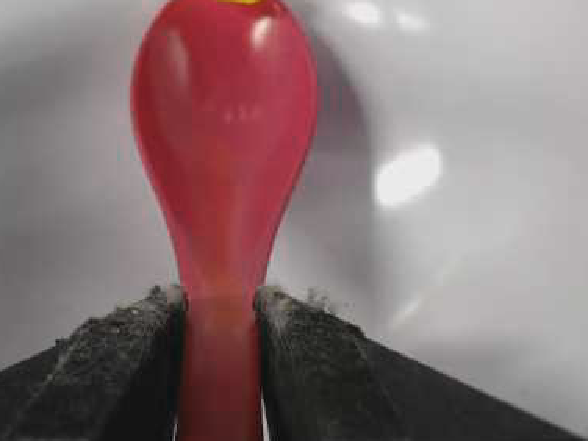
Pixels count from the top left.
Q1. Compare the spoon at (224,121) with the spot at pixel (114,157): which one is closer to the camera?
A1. the spoon at (224,121)

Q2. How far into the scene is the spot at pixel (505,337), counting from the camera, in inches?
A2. 7.6 in

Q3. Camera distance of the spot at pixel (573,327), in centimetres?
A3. 17.9 cm

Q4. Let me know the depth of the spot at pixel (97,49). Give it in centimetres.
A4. 21.4 cm

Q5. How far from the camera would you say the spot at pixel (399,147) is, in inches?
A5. 8.6 in

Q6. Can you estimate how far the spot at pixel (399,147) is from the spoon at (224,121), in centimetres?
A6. 4.9 cm

